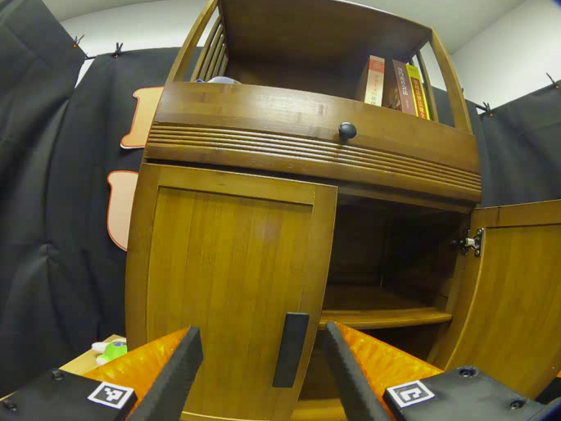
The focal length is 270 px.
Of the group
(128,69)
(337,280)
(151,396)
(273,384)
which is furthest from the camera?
(128,69)

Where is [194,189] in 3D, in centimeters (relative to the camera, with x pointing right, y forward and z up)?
(-11.4, 33.3, 3.2)

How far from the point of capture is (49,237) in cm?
67.2

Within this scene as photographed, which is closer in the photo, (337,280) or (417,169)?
(417,169)

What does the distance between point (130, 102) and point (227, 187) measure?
82.7 centimetres

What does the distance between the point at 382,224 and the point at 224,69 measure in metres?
0.723

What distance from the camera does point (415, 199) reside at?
37.2cm

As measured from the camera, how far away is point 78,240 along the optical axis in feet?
2.514

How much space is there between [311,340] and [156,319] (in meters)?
0.228

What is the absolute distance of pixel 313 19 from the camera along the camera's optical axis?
21.07 inches

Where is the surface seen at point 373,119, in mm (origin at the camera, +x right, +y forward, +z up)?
(149, 375, 163)

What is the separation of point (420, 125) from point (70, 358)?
55.08 inches

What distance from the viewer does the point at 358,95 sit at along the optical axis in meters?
0.644

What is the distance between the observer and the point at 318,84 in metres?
0.780

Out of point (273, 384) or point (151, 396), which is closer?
point (151, 396)

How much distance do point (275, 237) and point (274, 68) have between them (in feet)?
2.361

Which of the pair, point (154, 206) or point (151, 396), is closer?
point (151, 396)

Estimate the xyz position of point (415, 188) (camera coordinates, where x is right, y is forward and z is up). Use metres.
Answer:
(0.208, 0.363, 0.037)

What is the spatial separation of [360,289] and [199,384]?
0.435 m

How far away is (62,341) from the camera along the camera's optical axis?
628 mm

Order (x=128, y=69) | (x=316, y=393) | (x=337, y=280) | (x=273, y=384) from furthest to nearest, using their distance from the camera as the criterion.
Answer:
(x=128, y=69) → (x=337, y=280) → (x=316, y=393) → (x=273, y=384)

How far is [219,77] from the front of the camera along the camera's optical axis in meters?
0.467

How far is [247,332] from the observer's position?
0.333m
